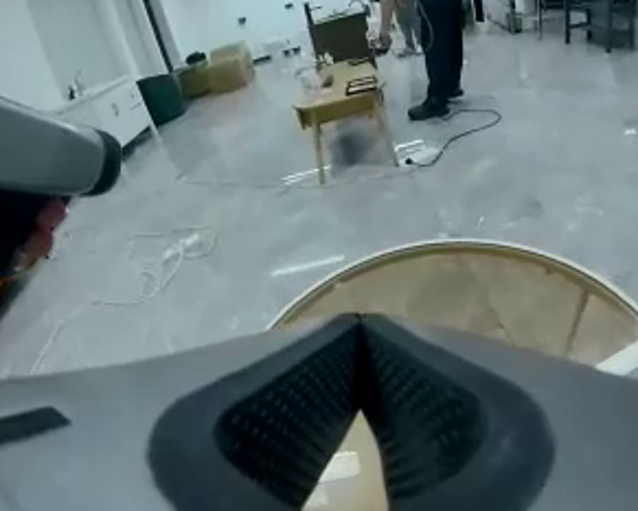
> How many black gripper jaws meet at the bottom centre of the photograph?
There are two black gripper jaws.
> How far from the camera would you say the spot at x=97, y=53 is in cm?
336 cm
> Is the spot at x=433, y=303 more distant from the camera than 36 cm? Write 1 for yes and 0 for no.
1
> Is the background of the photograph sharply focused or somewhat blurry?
Somewhat blurry
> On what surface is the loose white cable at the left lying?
On the grey floor
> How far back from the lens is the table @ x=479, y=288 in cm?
54 cm
